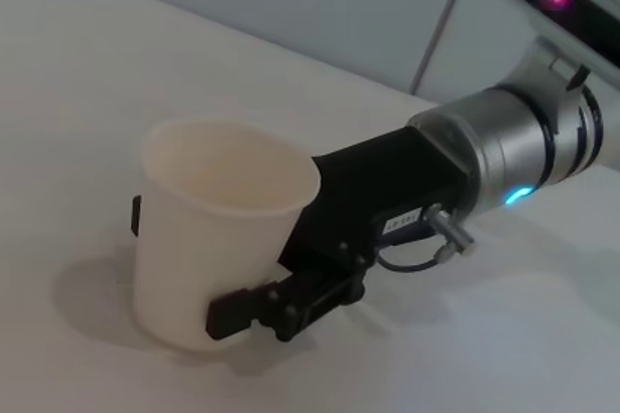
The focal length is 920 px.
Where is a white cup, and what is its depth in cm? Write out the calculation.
Location: (228, 193)
Endpoints: (139, 231), (285, 239)
Size in the image = √((285 − 139)² + (239 − 231)²) = 146 px
Real size ≈ 6.0 cm
Distance from the camera = focal length × real size / size in the image = 920 × 6.0 / 146 = 37.8 cm
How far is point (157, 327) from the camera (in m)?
0.40
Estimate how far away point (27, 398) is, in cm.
34.8
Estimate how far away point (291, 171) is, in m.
0.39
